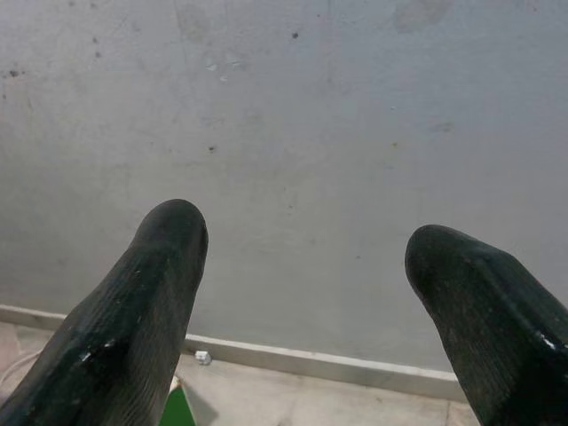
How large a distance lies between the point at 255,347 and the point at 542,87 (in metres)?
0.788

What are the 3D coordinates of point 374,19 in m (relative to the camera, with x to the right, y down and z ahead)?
(0.122, -0.272, 0.493)

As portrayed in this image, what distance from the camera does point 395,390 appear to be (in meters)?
0.849

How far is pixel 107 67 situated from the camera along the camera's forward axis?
0.631 m

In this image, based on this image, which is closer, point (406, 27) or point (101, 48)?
point (406, 27)

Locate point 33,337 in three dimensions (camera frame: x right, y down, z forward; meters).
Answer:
(-0.757, 0.366, 1.046)

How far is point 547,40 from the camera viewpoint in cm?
45.8

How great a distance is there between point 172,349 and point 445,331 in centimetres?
6.2

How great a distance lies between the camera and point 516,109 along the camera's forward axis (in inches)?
19.85

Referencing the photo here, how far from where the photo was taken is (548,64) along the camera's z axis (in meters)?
0.469

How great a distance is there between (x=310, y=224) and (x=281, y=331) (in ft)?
1.049

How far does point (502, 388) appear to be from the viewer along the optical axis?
0.209ft

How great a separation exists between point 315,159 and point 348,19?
8.63 inches

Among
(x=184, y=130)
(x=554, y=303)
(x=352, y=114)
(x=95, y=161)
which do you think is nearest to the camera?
(x=554, y=303)

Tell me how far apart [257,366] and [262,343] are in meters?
0.076

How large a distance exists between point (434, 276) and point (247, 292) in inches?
30.18

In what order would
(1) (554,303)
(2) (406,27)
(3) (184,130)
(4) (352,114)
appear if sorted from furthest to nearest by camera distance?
(3) (184,130) > (4) (352,114) > (2) (406,27) > (1) (554,303)

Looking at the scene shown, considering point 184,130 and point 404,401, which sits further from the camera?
point 404,401

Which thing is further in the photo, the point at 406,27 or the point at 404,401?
the point at 404,401

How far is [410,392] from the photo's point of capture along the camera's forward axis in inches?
33.12

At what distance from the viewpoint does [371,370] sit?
2.755 feet

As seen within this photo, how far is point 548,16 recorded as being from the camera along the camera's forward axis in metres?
0.447

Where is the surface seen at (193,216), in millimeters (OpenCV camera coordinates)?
(-25, 1, 96)
